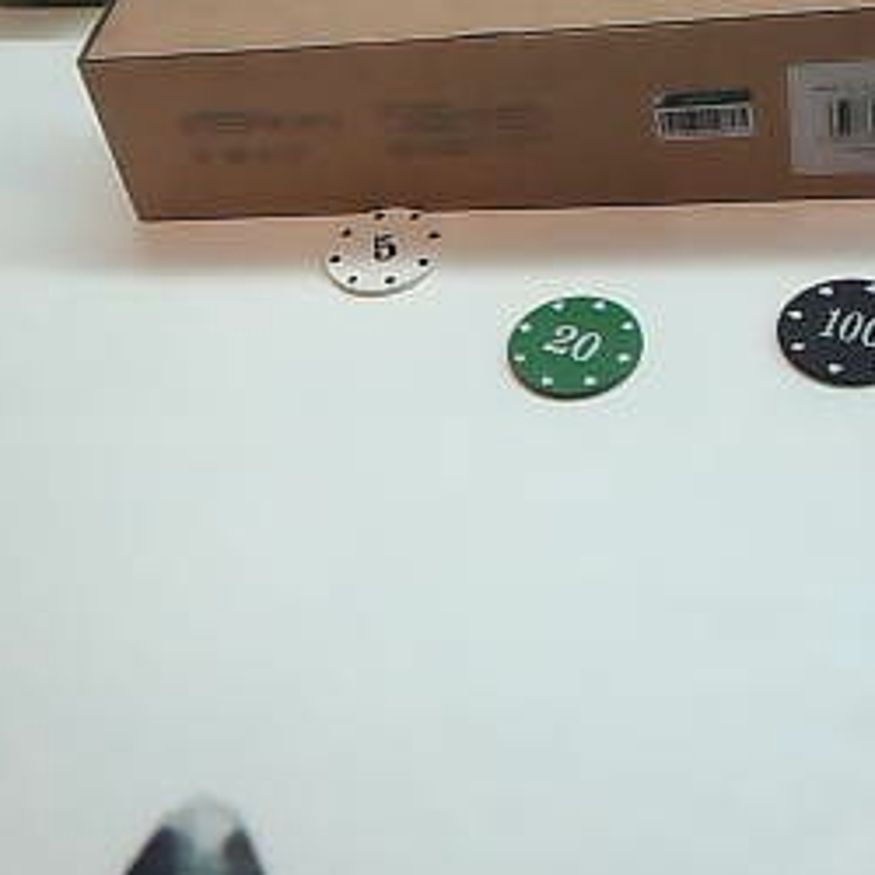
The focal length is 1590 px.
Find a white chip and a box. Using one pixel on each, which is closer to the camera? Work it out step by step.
White chip: pixel (379, 253), depth ≈ 50.5 cm
Box: pixel (869, 43), depth ≈ 44.2 cm
Depths: 44.2 < 50.5
Closer: box
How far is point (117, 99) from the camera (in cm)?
51.4
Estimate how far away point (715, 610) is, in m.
0.382
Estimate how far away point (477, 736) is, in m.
0.371
